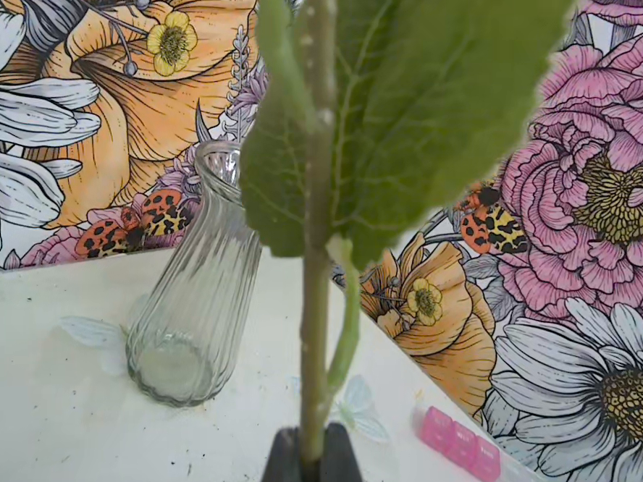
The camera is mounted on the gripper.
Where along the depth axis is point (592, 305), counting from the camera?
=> 613 mm
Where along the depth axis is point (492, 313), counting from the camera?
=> 693 mm
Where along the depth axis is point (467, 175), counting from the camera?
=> 78 mm
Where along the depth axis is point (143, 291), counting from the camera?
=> 561 mm
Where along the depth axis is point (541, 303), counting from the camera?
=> 650 mm
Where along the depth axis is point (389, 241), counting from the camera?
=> 84 mm
